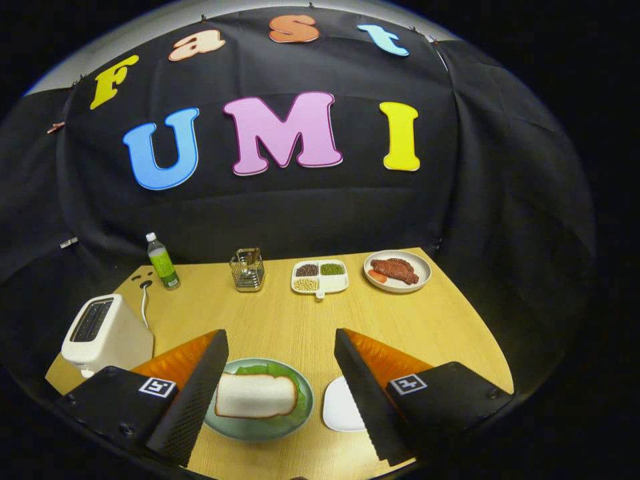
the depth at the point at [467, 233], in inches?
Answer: about 30 inches
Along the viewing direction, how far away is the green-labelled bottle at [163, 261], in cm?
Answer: about 54 centimeters
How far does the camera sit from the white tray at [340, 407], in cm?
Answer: about 25 centimeters
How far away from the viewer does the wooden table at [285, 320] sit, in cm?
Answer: about 47 centimeters
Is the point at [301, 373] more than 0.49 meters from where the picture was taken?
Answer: no
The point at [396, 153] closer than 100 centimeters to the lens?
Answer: yes
